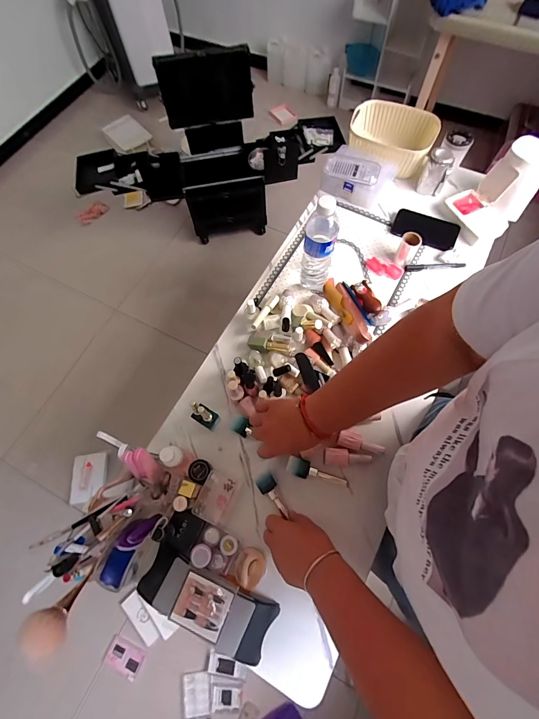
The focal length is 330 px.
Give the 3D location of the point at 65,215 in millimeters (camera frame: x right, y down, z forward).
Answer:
(-1083, -765, 1767)

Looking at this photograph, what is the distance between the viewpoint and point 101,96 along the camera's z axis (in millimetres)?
2094

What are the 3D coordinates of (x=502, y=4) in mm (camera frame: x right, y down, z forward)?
(814, -1240, 1162)

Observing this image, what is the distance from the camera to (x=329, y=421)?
473 mm

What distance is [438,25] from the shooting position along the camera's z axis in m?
1.223

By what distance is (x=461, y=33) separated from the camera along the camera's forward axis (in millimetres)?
1259

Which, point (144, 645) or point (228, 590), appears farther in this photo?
point (144, 645)

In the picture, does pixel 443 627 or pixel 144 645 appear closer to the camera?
pixel 443 627

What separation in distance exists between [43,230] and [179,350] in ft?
3.277

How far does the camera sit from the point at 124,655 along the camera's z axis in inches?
42.66

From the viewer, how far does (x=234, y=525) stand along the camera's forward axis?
57.0 cm

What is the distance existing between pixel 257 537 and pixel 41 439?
49.95 inches

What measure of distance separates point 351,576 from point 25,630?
0.388 meters

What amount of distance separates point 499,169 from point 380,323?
0.481m

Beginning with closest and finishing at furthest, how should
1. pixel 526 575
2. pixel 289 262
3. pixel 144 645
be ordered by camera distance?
pixel 526 575 → pixel 289 262 → pixel 144 645

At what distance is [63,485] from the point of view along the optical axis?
4.236ft

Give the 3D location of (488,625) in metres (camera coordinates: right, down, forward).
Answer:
(0.132, 0.161, 0.201)

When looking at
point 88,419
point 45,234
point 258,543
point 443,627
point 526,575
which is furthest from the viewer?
point 45,234

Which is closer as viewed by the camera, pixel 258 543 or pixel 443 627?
pixel 443 627

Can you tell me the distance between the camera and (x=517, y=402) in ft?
0.751

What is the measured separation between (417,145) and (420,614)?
107.5 cm

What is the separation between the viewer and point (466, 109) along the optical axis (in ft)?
6.390

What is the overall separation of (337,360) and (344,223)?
37.3cm
